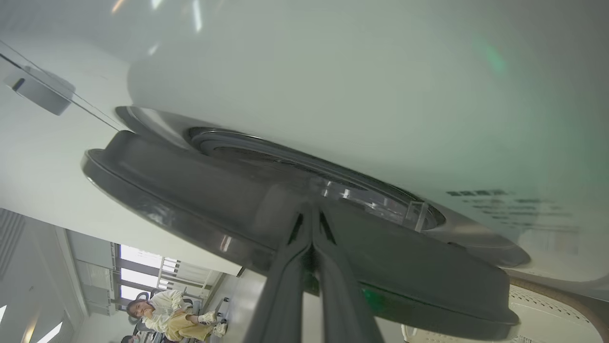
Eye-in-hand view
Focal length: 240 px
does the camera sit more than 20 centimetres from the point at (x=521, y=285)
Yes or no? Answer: Yes
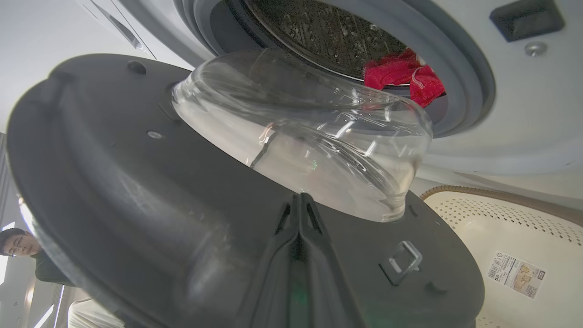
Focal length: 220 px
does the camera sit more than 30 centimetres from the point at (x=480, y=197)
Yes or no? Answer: Yes
